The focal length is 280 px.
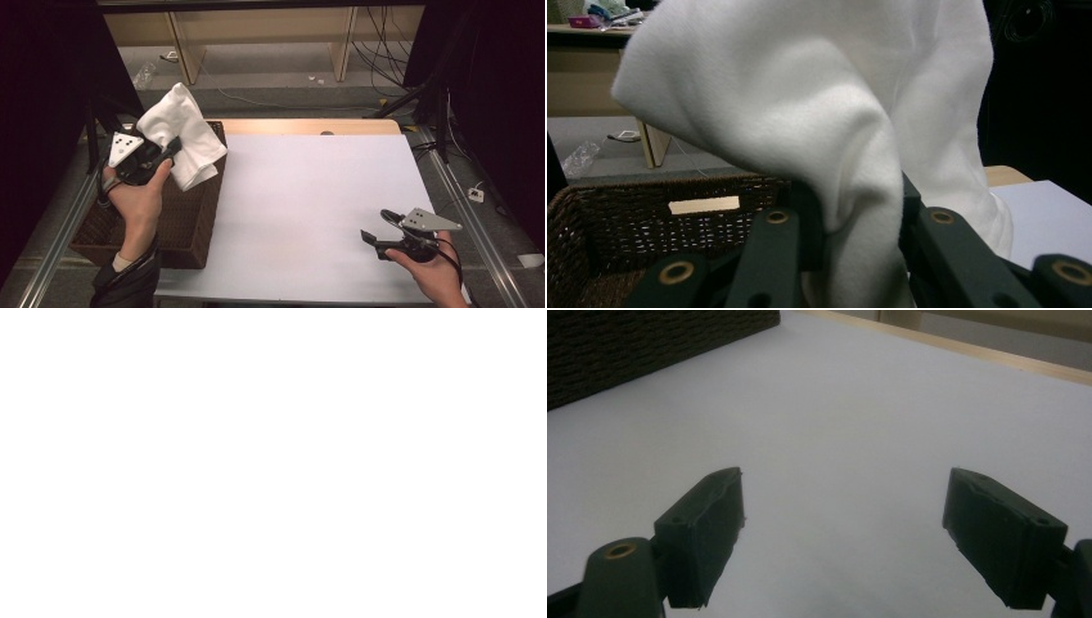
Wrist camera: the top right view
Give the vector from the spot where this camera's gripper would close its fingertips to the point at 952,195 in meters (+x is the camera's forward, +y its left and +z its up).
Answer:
(0.019, -0.054, -0.012)

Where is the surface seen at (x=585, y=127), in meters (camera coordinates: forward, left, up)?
(2.057, 1.744, 0.199)

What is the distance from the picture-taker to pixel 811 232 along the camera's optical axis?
7.8cm

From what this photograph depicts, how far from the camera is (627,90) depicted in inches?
2.86

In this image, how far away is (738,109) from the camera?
2.83 inches

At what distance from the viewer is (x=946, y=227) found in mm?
68

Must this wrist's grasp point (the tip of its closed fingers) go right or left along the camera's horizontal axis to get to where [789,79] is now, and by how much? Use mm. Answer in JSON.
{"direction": "left", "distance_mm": 18}

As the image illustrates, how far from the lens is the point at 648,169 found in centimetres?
167.0

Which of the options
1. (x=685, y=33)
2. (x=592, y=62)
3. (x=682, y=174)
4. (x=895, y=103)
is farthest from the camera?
(x=682, y=174)

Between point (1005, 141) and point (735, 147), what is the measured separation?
5.379 feet

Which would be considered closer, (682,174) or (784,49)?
(784,49)

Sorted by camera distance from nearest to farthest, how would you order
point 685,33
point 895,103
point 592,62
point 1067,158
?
point 685,33, point 895,103, point 1067,158, point 592,62

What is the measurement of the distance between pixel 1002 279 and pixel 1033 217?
577mm

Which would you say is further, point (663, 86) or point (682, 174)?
point (682, 174)

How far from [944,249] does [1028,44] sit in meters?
1.524

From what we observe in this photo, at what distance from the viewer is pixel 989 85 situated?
1.408m

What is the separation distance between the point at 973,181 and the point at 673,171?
1.832 meters

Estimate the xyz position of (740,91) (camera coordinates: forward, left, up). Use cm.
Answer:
(7.2, 2.0, 1.6)

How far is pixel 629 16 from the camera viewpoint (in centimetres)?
159.9

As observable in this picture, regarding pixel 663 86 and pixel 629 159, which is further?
pixel 629 159

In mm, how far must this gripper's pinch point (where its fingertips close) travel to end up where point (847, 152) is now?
39

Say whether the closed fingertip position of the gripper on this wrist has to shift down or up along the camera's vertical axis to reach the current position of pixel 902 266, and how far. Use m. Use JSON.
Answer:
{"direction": "down", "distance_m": 0.024}

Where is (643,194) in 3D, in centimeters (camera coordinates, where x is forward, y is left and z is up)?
(30.8, 19.6, -4.5)

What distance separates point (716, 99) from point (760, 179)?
0.899ft

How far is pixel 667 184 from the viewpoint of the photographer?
31.0 cm

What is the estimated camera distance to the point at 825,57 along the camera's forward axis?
0.263 ft

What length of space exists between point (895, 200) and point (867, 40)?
2.01 inches
